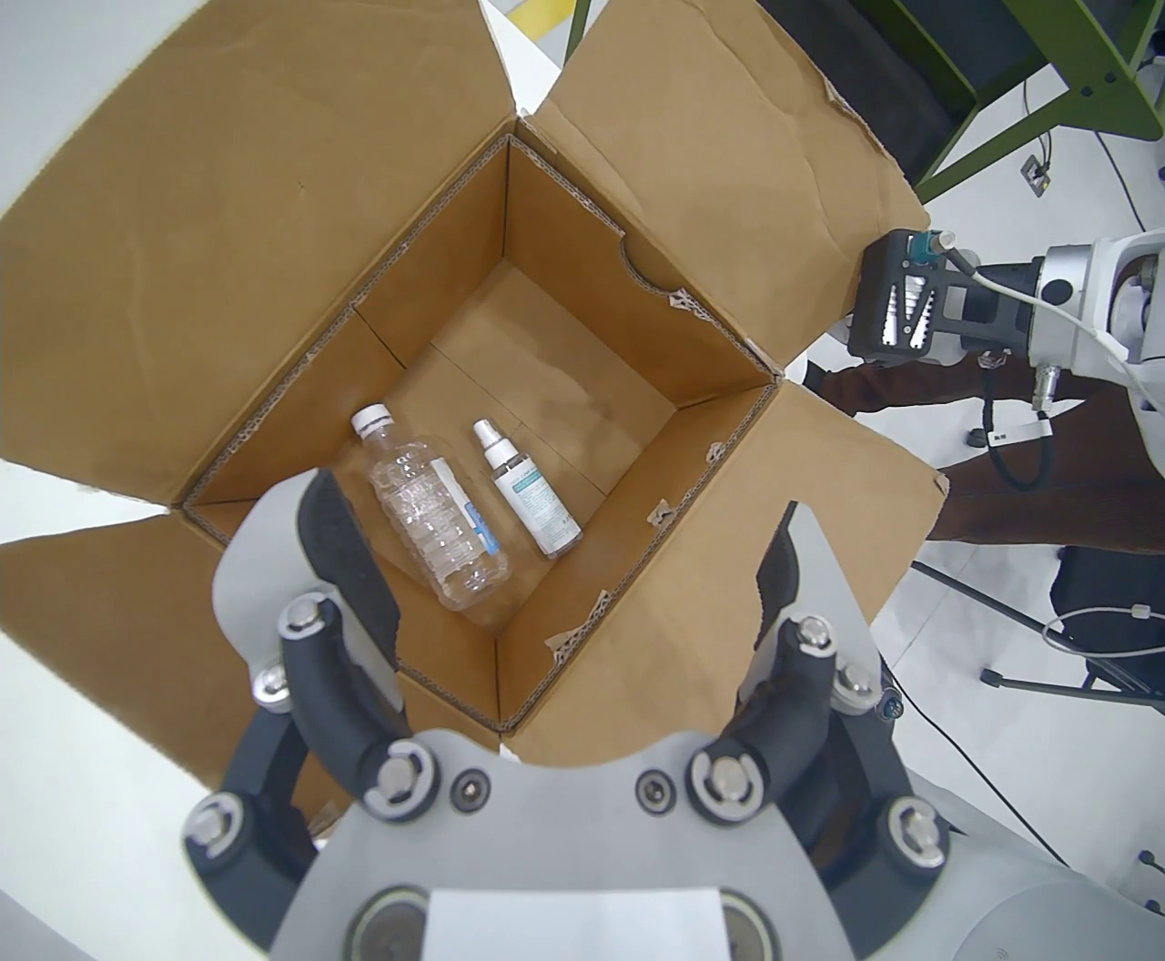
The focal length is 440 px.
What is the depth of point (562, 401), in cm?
42.5
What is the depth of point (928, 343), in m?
0.234
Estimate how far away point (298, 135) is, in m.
0.183
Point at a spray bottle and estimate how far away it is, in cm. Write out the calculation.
Location: (527, 494)
Edges: (479, 421), (567, 549)
Apparent span = sqrt((567 - 479)^2 + (549 - 421)^2) = 155 px
Actual span ≈ 14.0 cm
Depth = focal length * actual span / apparent span = 440 * 14.0 / 155 = 39.7 cm
